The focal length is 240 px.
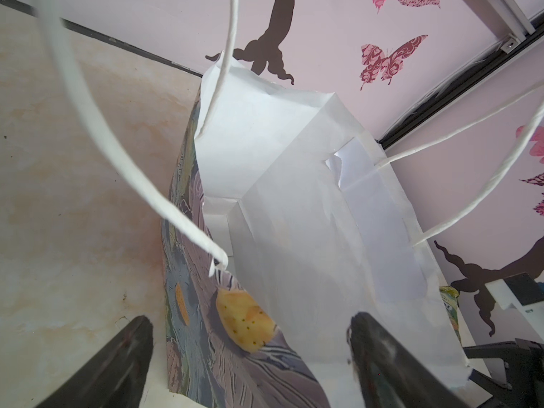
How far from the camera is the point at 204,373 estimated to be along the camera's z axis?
15.3cm

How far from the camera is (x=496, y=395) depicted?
0.33 meters

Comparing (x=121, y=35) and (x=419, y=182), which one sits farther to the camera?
(x=419, y=182)

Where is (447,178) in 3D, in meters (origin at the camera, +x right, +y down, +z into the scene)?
(0.550, -0.077, 0.812)

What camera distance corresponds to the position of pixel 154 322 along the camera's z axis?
296 mm

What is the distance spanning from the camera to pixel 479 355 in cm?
34.7

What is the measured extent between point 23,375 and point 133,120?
0.34 meters

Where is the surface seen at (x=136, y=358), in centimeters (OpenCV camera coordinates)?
(-4.7, 5.0, 8.1)

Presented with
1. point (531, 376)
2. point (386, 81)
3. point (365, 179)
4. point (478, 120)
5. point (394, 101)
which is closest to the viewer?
point (365, 179)

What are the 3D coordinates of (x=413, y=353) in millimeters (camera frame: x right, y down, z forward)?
(91, 91, 171)

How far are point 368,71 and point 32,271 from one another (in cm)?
83.7

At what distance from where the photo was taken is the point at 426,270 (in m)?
0.19

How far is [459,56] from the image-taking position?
2.411 ft

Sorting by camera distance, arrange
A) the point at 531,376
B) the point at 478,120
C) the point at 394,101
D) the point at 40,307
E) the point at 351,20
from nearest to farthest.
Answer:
1. the point at 40,307
2. the point at 531,376
3. the point at 351,20
4. the point at 478,120
5. the point at 394,101

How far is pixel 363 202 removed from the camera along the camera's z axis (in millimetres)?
222

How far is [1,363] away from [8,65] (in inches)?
14.92

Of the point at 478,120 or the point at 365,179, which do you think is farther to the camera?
the point at 478,120

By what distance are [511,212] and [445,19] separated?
0.50 meters

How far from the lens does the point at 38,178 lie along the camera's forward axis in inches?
11.21

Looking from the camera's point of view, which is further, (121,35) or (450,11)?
(450,11)

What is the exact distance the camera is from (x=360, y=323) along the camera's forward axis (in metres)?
0.09

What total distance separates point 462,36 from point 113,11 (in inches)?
33.88

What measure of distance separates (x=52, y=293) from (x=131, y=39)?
482 millimetres
